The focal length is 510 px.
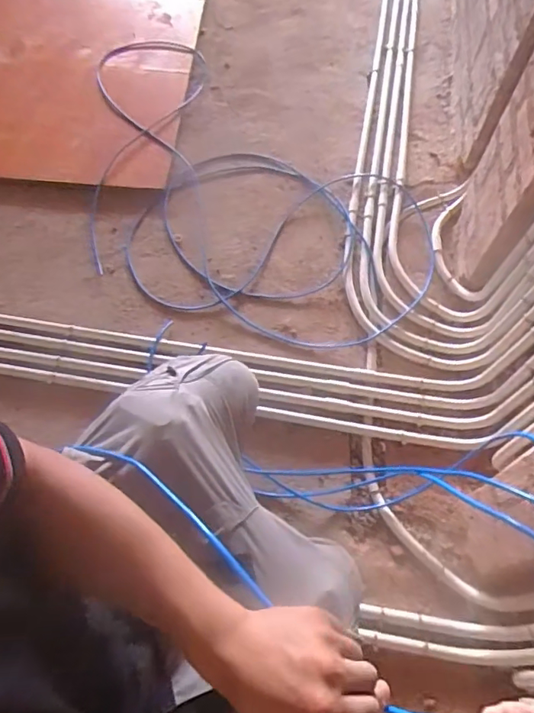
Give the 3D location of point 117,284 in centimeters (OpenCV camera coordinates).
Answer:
(-35.5, -17.1, 120.3)

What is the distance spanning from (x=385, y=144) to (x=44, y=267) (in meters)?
1.003

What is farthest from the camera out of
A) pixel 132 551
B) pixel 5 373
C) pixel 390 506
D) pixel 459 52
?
pixel 459 52

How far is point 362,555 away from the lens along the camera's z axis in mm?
921

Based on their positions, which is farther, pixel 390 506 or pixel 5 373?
pixel 5 373

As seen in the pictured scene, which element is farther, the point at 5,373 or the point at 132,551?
the point at 5,373

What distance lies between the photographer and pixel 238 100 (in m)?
1.607

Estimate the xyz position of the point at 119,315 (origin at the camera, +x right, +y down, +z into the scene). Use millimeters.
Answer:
(-334, -92, 1145)

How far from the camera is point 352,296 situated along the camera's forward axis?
117.6 centimetres

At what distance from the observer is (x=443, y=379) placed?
1.063 meters

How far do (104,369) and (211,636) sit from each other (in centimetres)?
75.5

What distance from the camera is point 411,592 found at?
34.39 inches

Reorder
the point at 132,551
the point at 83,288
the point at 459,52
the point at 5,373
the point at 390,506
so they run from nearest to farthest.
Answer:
1. the point at 132,551
2. the point at 390,506
3. the point at 5,373
4. the point at 83,288
5. the point at 459,52

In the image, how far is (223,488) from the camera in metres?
0.645

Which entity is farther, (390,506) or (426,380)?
(426,380)

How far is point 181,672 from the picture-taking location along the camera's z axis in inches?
21.22

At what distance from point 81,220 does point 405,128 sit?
97.6 cm

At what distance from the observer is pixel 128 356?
1079mm

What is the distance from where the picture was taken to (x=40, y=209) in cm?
132.8

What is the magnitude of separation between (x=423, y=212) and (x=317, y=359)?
548 millimetres

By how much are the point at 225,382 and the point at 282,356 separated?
13.92 inches

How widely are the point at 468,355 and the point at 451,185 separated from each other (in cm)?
57.0

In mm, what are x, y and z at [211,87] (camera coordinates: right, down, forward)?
(-177, -862, 1623)
